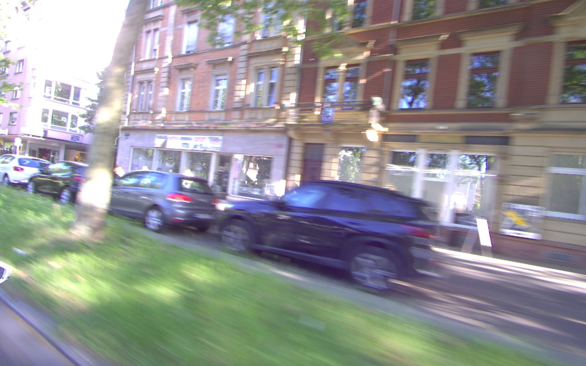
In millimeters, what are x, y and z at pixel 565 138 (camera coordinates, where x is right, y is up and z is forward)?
(8678, 1627, 9642)

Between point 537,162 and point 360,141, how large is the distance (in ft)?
20.1

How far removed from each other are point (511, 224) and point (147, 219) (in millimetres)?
11090

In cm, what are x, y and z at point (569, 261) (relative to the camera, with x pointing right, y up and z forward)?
(868, -213, 948)

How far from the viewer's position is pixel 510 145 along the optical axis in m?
10.5

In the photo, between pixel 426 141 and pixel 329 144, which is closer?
pixel 426 141

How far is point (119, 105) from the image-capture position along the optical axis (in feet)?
17.2

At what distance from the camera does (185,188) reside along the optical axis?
7276mm

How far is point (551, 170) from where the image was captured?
999cm

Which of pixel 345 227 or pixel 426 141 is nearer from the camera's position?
pixel 345 227

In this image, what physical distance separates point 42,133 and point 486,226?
3764 centimetres

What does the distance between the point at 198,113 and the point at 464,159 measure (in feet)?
48.4

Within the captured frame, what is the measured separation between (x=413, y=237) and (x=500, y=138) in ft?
28.5

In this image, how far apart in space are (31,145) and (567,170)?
42513 mm

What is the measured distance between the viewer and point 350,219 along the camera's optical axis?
4878 mm

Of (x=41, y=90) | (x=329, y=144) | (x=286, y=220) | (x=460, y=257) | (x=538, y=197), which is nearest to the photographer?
(x=286, y=220)

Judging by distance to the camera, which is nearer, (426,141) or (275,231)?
(275,231)

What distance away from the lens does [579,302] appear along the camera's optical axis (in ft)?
18.9

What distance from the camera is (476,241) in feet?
35.7

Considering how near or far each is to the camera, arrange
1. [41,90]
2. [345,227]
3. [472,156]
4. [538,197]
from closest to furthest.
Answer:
[345,227] → [538,197] → [472,156] → [41,90]

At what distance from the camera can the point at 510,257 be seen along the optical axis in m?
10.1

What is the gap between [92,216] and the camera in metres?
5.06

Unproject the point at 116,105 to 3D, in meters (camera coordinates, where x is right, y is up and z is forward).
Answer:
(-3.08, 1.42, 5.22)
